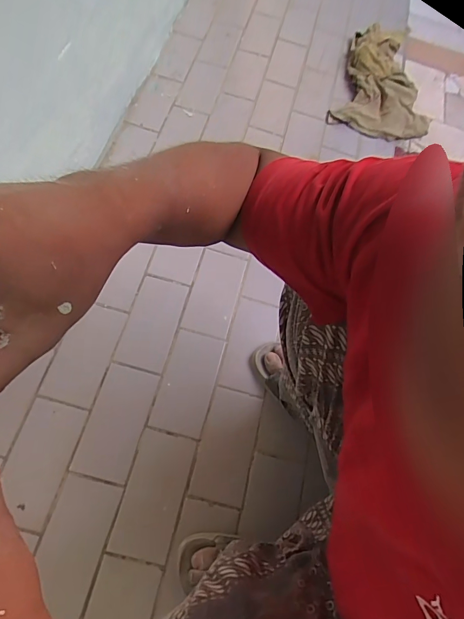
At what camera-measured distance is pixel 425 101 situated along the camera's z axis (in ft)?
3.743

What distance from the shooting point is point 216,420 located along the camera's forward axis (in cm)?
74.7

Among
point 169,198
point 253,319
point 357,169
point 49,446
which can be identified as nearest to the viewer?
point 169,198

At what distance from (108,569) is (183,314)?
0.452 m

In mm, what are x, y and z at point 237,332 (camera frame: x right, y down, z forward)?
(11, 48, 820)

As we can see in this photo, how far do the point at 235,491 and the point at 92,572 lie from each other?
25.6 cm

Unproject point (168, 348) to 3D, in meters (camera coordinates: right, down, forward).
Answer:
(-0.125, 0.077, 0.785)

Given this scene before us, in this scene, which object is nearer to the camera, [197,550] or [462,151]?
[197,550]

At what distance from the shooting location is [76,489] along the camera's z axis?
0.662 m

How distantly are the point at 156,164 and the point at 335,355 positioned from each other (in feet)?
0.814

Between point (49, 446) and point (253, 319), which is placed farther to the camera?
point (253, 319)

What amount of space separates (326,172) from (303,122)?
0.849m

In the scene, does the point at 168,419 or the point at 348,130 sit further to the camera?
the point at 348,130

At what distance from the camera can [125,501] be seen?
2.194 feet

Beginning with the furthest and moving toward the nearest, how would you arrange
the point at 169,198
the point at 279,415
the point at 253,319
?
1. the point at 253,319
2. the point at 279,415
3. the point at 169,198

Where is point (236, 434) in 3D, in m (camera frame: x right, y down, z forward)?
(0.009, 0.236, 0.746)

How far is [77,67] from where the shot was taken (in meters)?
0.926

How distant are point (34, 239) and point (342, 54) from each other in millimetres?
1337

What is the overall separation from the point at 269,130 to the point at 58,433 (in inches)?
34.71

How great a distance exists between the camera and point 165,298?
0.827 meters

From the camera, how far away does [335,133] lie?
1055 millimetres

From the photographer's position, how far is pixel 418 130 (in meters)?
1.094

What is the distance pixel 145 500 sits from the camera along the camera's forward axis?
0.675m
